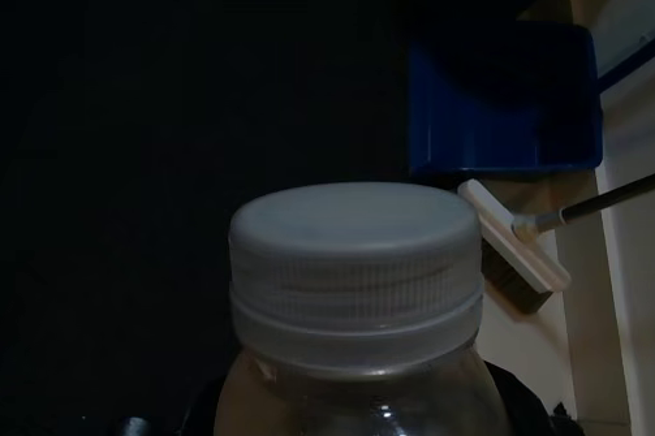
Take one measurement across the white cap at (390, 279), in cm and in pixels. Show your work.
Real size ≈ 3.4 cm
Endpoints: (230, 284), (481, 277)
Size in pixels = √((481 - 230)² + (284 - 277)²) = 251 px
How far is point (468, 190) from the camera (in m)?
0.405
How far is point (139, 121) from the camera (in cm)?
37.8
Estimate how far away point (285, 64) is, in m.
0.420
